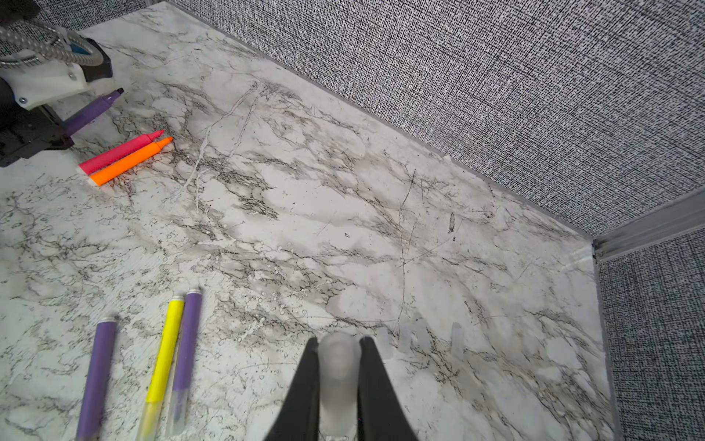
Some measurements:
Question: Which one's further back, the point at <249, 407> or the point at <556, 96>?
Answer: point at <556, 96>

Question: Which one's further back, the point at <365, 204> or the point at <546, 205>?
Answer: point at <546, 205>

Question: From where this photo was taken, how far away is the point at <564, 200> (millimeters)?
Answer: 526

Question: How much is the distance from the point at <582, 162> to the point at <556, 96> (millimeters)?
Answer: 140

Question: Report the depth value at the point at <582, 162>. Answer in millimeters.
Answer: 471

Question: What's the as-the-crow-flies distance from the point at <365, 204> to the point at <564, 200> (millimeters)?
Answer: 443

Question: Camera distance of the point at <550, 129> (millimeters)?
Answer: 460

